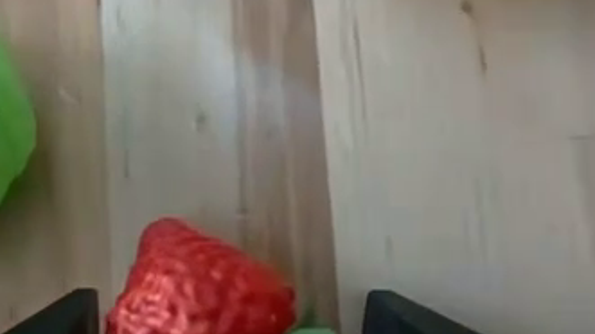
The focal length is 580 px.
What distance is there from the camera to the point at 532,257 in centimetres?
11.5

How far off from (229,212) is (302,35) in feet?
0.125

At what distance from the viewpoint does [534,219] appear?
0.116 meters

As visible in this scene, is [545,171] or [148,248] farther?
[545,171]

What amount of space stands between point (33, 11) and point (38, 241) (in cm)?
4.8

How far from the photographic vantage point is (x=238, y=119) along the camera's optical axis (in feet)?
0.376

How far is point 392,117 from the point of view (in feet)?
0.386

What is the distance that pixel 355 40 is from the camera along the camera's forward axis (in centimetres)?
12.0

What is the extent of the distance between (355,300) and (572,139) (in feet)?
0.166

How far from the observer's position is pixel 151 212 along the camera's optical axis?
0.109 meters

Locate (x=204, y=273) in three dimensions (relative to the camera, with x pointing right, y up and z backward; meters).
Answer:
(-0.014, -0.016, -0.083)

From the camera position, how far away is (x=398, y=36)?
121 millimetres

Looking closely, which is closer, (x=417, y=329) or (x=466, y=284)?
(x=417, y=329)

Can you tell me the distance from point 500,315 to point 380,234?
0.026 meters

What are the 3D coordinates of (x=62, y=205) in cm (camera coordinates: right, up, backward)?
(-4.6, -0.7, -10.8)

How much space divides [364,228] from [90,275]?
5.3cm

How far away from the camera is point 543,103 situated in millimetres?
121

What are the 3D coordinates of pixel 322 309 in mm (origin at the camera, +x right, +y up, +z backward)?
(4, -27, -109)

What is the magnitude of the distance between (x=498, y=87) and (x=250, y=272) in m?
0.063

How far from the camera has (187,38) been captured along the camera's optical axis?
0.117 meters

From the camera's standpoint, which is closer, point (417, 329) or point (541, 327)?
point (417, 329)
